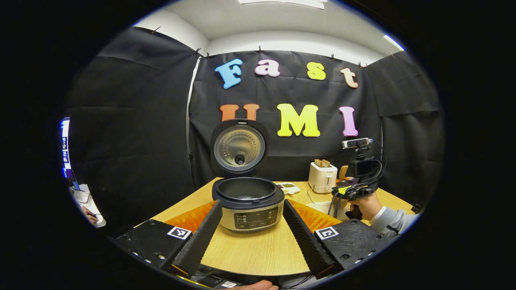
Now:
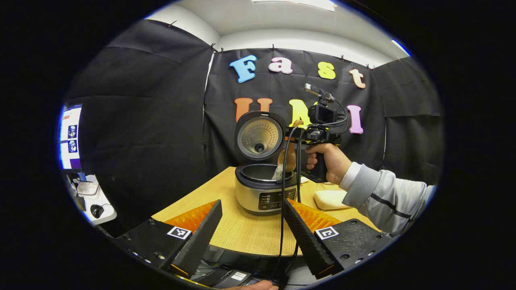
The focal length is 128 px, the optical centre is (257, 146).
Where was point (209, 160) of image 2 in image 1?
[196, 170]
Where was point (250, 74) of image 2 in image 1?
[235, 79]
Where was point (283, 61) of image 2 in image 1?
[270, 63]
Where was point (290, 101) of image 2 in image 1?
[278, 106]
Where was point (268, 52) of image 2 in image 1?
[254, 55]
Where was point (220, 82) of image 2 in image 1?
[205, 89]
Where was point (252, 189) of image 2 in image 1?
[226, 208]
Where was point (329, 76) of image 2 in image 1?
[319, 77]
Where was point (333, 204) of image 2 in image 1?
hidden
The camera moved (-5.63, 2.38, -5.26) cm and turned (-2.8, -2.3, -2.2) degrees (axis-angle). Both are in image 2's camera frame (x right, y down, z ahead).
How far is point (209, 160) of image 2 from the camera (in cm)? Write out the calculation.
Same point in image 1: (196, 170)
Lens distortion: too large to triangulate
Estimated depth ≈ 104.7 cm
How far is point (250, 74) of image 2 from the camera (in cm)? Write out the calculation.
Same point in image 1: (235, 79)
Lens distortion: too large to triangulate
Estimated depth ≈ 94.7 cm
